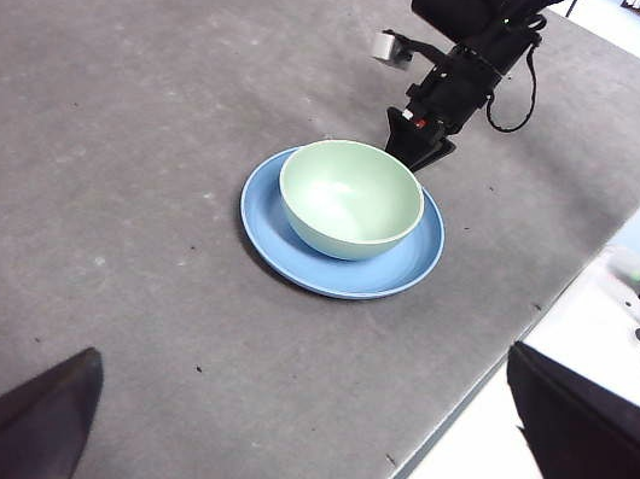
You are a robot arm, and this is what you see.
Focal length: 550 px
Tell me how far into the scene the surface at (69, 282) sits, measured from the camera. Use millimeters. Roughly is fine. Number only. 454
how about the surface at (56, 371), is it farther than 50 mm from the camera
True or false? True.
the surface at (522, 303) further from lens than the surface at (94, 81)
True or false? False.
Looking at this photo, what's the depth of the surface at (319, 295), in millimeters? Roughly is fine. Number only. 493
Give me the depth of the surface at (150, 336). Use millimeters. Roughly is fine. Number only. 435
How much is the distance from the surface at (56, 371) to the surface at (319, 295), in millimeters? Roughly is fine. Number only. 389
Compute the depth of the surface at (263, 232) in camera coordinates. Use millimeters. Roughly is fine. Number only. 515
